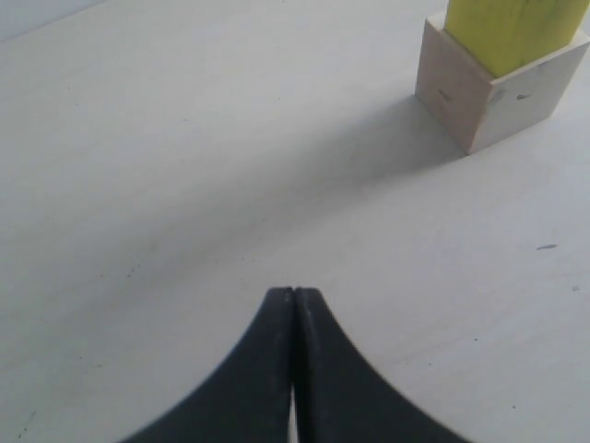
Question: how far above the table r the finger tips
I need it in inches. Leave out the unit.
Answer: 7.7

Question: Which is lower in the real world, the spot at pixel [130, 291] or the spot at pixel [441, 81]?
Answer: spot at pixel [130, 291]

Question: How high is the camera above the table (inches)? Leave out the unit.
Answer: 12.4

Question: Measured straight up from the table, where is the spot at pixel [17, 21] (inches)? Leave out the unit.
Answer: 0.6

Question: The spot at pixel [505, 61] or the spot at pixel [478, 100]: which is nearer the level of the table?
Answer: spot at pixel [478, 100]

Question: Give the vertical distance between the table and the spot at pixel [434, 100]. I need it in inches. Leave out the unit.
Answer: 0.7

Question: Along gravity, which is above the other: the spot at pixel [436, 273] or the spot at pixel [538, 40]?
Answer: spot at pixel [538, 40]

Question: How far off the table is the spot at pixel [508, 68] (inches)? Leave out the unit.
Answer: 3.3

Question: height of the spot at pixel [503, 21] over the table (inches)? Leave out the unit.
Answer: 4.6

